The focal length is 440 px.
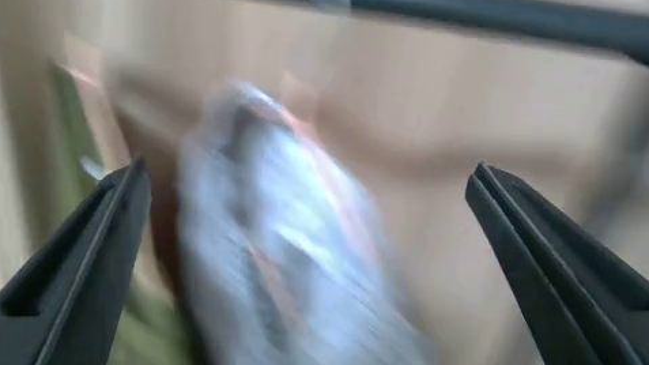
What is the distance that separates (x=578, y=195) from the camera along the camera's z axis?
0.460 m

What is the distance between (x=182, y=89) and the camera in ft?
1.411

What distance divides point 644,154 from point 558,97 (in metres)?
0.108

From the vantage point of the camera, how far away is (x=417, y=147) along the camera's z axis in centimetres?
44.3

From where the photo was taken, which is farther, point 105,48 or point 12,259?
point 12,259

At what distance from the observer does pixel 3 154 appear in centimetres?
47.5

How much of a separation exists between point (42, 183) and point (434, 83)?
454 mm

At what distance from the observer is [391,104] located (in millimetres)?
423

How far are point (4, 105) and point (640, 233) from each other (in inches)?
27.05

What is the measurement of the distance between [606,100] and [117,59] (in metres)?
0.449

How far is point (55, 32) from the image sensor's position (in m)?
0.403

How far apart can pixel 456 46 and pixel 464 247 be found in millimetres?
220

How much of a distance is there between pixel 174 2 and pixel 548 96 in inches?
13.46

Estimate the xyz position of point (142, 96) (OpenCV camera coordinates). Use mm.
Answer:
(-185, -88, 433)

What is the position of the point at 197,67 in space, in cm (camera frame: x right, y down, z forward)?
(-12.3, -11.1, 41.9)

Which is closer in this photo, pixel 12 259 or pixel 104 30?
pixel 104 30

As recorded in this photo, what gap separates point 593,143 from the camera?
16.87 inches

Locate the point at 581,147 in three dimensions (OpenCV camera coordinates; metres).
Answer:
(0.236, -0.032, 0.431)

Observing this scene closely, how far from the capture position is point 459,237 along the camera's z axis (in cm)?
49.4

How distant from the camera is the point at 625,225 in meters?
0.479
